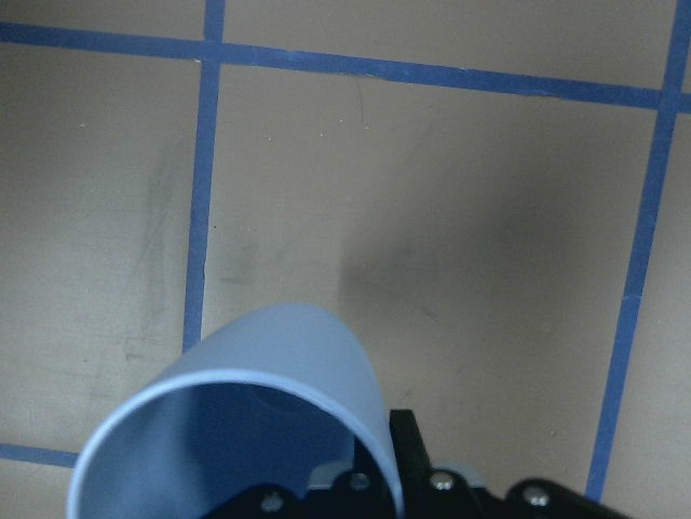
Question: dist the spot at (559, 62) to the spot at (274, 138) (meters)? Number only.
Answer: 0.149

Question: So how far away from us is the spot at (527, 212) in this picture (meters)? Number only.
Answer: 0.263

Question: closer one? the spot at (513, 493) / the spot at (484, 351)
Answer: spot at (513, 493)

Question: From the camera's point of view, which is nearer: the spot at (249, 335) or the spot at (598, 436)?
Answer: spot at (249, 335)

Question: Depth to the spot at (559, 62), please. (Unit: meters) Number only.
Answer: 0.251

